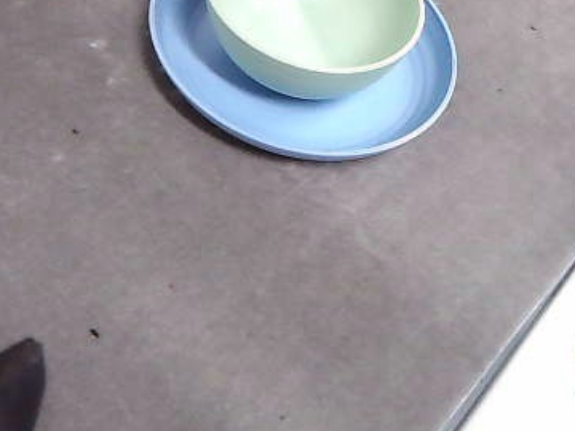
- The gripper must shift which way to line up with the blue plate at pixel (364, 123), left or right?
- Right, that's it.
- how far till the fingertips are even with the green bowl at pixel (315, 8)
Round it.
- The green bowl at pixel (315, 8): 16 in.
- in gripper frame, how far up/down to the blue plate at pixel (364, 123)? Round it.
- The gripper should go 2 in down.
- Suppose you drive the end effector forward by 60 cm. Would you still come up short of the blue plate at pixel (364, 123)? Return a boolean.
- False
